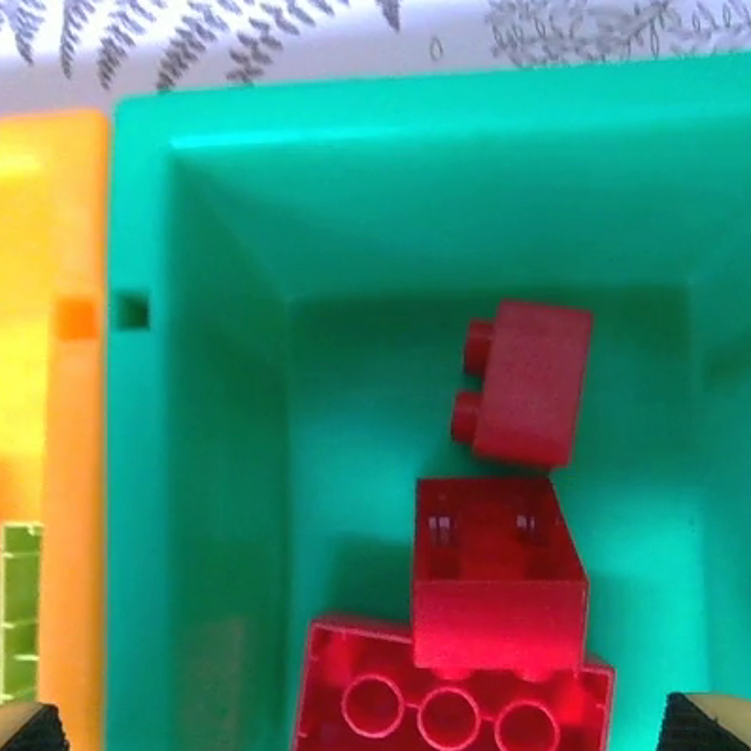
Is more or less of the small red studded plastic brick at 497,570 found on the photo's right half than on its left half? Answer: more
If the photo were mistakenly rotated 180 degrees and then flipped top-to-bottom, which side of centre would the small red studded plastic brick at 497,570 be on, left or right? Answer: left
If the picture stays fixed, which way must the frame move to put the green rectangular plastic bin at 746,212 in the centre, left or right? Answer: right
